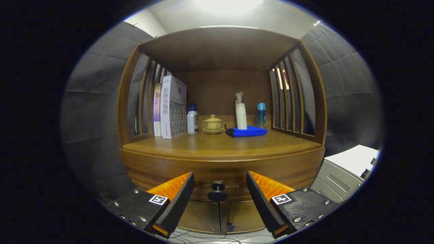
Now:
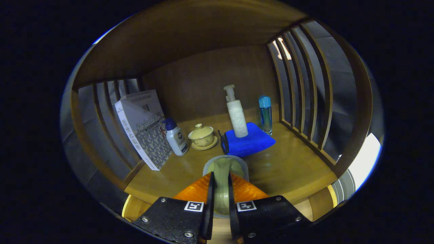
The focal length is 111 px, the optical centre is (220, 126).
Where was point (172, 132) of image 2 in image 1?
[193, 112]
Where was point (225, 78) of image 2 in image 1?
[236, 90]
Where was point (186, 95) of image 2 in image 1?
[206, 96]
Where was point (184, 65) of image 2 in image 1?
[211, 76]
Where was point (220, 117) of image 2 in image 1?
[227, 117]
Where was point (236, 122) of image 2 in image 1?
[239, 118]
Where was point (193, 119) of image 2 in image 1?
[205, 115]
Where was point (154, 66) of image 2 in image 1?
[189, 70]
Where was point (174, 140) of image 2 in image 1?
[192, 119]
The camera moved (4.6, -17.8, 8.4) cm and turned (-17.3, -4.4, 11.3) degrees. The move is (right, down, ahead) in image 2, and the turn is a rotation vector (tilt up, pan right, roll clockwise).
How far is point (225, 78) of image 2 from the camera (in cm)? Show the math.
Match in image 1: (236, 90)
Lens distortion: too large to triangulate
Depth by eye: about 35.0 cm
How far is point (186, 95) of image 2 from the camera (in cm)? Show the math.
Match in image 1: (206, 96)
Lens distortion: too large to triangulate
Depth by eye: about 37.9 cm
